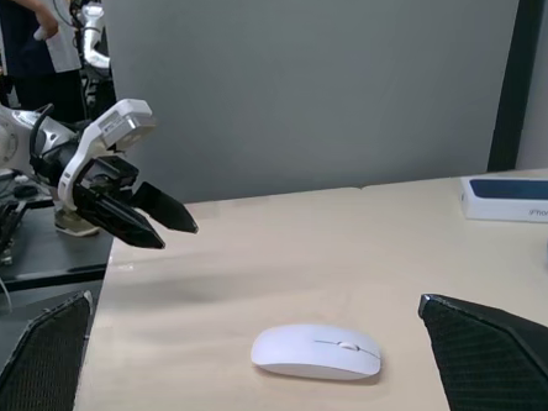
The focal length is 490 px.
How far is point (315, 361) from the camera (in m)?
0.397
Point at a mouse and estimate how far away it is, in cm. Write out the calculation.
Position in the image: (307, 351)
Edges: (253, 346), (379, 356)
Apparent span = √((379 − 253)² + (356 − 346)²) = 126 px
Real span ≈ 10.5 cm
Distance from the camera = focal length × real span ÷ apparent span = 490 × 10.5 ÷ 126 = 40.8 cm
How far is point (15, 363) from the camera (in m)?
0.068
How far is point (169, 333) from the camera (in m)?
0.457
